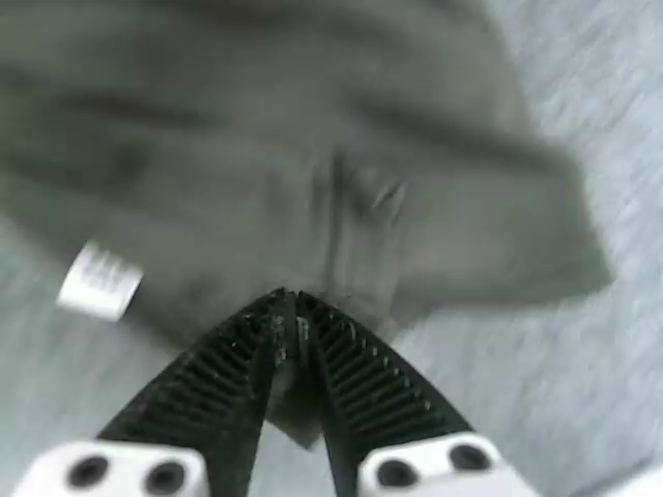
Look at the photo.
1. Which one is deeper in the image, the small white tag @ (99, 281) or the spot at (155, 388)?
The small white tag @ (99, 281).
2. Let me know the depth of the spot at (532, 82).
~0.150 m.
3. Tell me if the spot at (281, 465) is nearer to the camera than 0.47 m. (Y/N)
Y.
